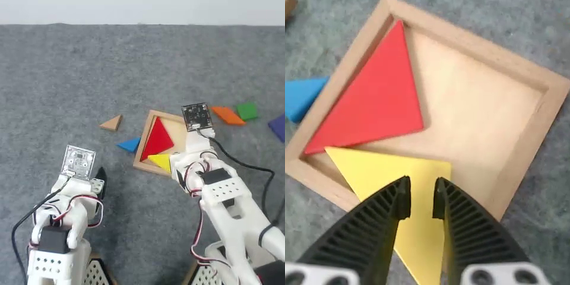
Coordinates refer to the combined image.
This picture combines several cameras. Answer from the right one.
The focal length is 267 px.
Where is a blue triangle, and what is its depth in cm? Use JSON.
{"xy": [292, 95], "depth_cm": 15.5}
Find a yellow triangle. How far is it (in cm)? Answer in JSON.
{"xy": [379, 172], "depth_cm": 14.3}
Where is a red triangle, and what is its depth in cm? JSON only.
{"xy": [375, 101], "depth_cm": 15.1}
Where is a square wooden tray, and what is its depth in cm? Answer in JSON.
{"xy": [531, 139], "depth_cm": 14.5}
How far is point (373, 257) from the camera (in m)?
0.079
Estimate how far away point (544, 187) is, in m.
0.147
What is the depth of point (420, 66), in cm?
16.2
